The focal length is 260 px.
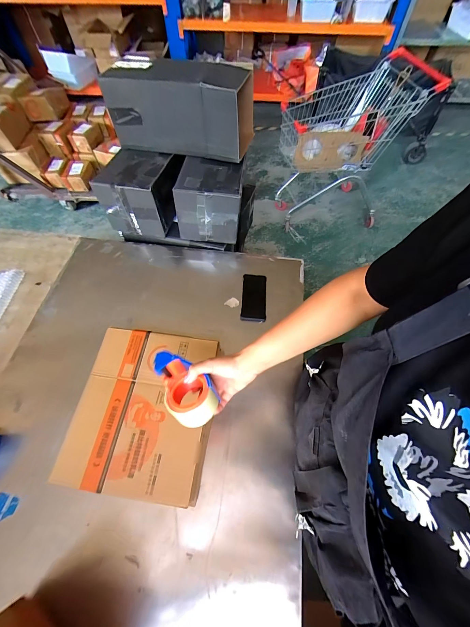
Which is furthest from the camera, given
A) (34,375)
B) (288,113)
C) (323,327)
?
(288,113)

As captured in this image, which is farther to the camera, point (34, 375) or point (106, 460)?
point (34, 375)

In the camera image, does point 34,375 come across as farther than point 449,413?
Yes

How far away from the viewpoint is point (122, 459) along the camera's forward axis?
558 millimetres

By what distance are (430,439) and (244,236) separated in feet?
3.615

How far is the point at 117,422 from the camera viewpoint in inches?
23.41

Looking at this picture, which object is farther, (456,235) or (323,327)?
(323,327)

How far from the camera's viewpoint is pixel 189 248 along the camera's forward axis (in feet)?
3.139

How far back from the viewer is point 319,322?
1.434 feet

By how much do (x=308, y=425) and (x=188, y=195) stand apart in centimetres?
71.2

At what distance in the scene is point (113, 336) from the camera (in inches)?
27.50

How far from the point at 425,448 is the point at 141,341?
0.619 metres

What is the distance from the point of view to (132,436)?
57.9 centimetres

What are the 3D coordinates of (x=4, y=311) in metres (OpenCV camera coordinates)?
(-0.782, -0.005, 0.896)

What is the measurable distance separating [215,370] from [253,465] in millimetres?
308

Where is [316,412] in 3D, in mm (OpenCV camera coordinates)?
(131, 160, 427)

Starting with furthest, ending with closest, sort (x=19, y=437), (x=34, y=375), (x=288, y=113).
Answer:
(x=288, y=113) > (x=34, y=375) > (x=19, y=437)

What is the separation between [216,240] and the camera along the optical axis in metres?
0.942

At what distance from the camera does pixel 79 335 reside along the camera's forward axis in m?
0.810

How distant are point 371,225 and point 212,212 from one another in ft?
6.844

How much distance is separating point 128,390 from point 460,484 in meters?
0.607

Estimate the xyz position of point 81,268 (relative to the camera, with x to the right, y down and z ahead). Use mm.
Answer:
(-502, -145, 863)

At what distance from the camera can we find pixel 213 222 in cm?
88.2
